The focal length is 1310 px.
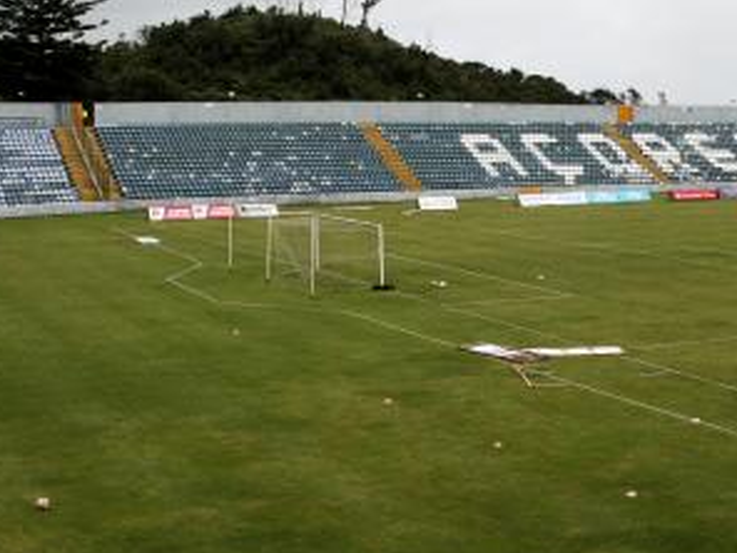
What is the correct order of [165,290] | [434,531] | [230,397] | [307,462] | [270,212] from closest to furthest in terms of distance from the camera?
[434,531]
[307,462]
[230,397]
[165,290]
[270,212]

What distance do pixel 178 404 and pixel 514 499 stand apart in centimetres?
843

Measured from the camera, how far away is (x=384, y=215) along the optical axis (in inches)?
2664

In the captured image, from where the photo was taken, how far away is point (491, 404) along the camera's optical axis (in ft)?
80.8

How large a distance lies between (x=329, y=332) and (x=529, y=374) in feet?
22.8

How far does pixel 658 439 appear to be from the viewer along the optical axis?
2185 cm

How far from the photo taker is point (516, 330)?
107 feet

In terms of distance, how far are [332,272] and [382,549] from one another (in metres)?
26.7

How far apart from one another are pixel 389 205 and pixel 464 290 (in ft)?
119

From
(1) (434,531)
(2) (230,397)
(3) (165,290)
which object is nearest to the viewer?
(1) (434,531)

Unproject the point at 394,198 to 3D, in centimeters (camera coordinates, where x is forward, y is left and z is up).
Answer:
(7931, -159, 472)

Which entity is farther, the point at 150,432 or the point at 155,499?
the point at 150,432

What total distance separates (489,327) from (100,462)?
13.9 metres

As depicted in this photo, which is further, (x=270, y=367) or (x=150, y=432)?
(x=270, y=367)

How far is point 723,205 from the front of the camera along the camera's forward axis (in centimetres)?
7430

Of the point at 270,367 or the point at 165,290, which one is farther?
the point at 165,290

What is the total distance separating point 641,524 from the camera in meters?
17.6

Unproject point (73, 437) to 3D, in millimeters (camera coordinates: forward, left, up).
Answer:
(22891, 4970, -2718)

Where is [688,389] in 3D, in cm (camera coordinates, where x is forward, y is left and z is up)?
(2554, -631, -224)

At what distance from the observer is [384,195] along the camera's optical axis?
261 feet

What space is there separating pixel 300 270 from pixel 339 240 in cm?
540

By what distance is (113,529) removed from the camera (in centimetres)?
1806

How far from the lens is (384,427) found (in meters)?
23.2
